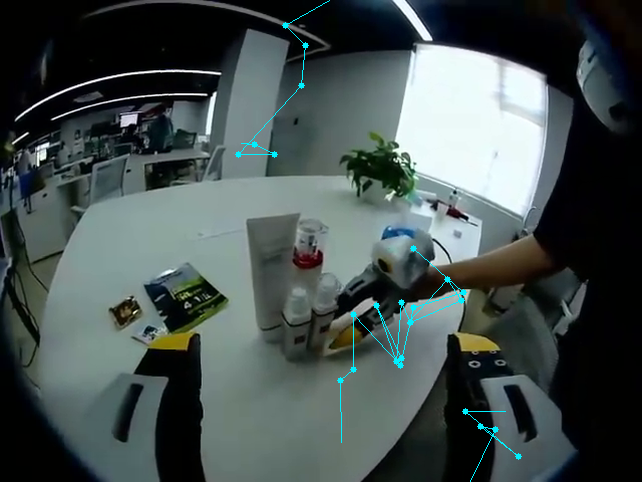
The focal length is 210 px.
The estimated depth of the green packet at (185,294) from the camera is 1.0 ft.
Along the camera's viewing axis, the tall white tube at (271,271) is 0.7 ft out.
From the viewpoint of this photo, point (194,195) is 2.4 ft away.
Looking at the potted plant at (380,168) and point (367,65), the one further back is point (367,65).
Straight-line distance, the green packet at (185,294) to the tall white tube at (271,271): 0.7 ft.
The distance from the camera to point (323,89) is 9.0 ft.
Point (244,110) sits 7.6 ft from the camera.
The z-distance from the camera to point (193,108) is 14.1 ft.
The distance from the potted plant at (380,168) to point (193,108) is 20.5 ft.
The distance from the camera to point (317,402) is 0.7 ft.
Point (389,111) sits 7.3 ft from the camera.
